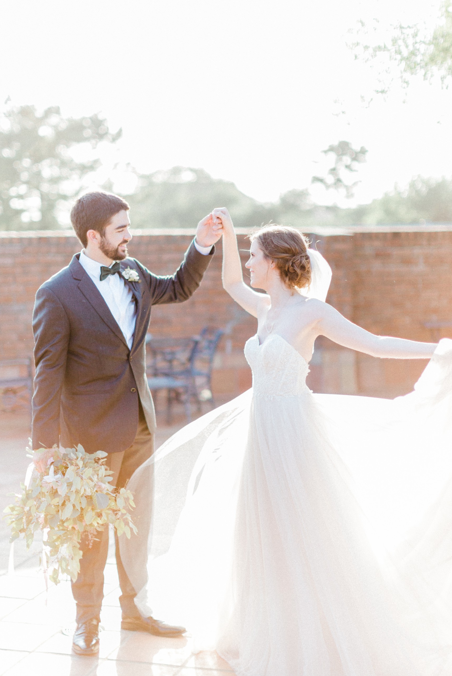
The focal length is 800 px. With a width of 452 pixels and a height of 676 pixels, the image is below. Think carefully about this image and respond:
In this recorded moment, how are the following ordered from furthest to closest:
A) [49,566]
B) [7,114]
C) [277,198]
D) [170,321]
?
[277,198] → [7,114] → [170,321] → [49,566]

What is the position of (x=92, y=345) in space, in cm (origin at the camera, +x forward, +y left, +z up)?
(331, 55, -3)

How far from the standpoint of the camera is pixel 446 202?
36998 millimetres

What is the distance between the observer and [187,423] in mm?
9059

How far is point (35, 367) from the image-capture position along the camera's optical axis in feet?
10.9

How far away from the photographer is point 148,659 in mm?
3302

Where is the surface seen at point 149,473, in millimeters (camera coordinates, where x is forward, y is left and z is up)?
(3452, 333, -585)

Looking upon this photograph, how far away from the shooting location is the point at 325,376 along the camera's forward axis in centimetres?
1038

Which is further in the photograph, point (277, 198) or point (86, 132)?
point (277, 198)

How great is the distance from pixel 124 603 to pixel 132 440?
0.77 meters

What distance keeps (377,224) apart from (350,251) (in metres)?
30.7

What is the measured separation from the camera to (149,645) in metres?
3.43

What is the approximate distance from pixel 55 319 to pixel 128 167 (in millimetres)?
31536

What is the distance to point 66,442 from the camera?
342cm

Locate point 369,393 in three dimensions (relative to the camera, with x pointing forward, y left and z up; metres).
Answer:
(10.47, -1.89, -0.73)

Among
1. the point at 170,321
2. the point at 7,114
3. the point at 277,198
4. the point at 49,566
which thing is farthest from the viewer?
the point at 277,198

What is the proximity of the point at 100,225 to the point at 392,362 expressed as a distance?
7888 millimetres

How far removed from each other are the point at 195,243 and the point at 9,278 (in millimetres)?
6840

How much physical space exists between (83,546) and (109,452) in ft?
1.34

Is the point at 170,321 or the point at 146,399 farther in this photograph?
the point at 170,321

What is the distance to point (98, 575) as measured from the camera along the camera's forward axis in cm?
344

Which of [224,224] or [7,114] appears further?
[7,114]

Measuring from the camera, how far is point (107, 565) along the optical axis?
444 centimetres
